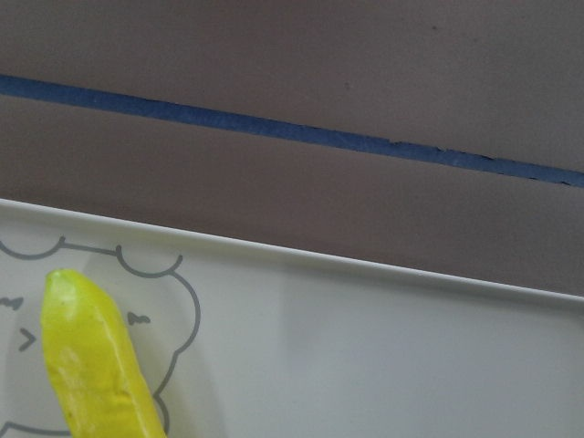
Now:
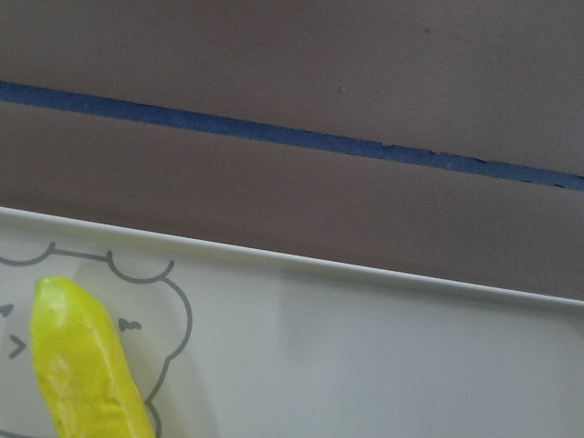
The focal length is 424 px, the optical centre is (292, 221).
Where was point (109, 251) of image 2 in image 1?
[119, 245]
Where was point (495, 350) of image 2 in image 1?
[500, 347]
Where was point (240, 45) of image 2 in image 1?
[248, 41]
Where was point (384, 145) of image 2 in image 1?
[391, 142]
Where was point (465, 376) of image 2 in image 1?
[471, 372]
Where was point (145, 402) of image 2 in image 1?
[153, 395]
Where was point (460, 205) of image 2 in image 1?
[466, 202]
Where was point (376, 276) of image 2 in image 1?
[382, 272]
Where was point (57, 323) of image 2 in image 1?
[68, 316]
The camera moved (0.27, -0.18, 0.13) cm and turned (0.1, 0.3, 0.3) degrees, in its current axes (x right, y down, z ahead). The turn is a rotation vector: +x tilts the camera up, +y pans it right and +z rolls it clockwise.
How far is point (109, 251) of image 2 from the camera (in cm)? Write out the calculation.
Same point in image 1: (119, 245)
Lens distortion: small
Without the rotation = (119, 245) rotated by (-0.1, -0.3, -0.3) degrees = (117, 247)
Parallax in x = 117 - 109 = 8 px, too small to triangulate
Estimated depth ≈ 20.5 cm
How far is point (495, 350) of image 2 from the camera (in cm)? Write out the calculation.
Same point in image 1: (500, 347)
Lens distortion: small
Without the rotation = (500, 347) rotated by (-0.1, -0.3, -0.3) degrees = (498, 346)
Parallax in y = 346 - 350 = -4 px, too small to triangulate
Estimated depth ≈ 24.0 cm
